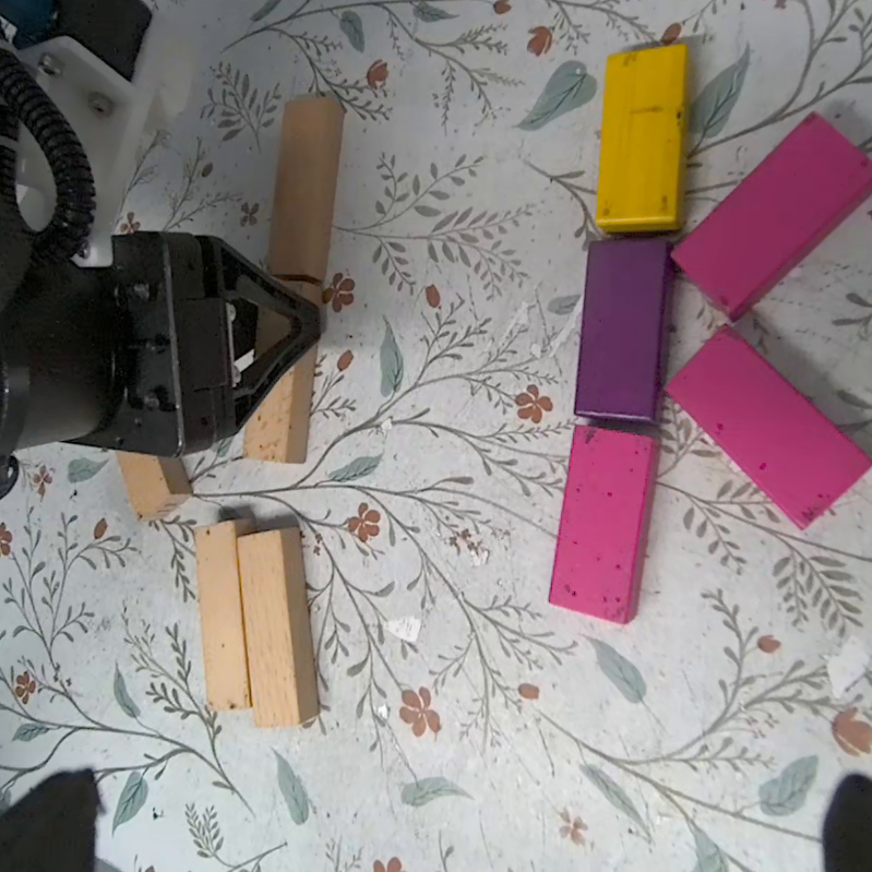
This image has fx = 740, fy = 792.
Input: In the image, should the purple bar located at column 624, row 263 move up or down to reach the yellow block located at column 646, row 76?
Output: up
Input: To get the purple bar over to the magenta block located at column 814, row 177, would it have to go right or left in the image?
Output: right
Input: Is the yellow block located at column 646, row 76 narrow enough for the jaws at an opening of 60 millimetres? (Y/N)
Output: Y
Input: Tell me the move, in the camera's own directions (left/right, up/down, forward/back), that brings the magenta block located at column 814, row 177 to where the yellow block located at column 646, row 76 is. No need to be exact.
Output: left 47 millimetres / up 41 millimetres / forward 26 millimetres
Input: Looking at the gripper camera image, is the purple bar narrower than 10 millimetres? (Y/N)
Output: N
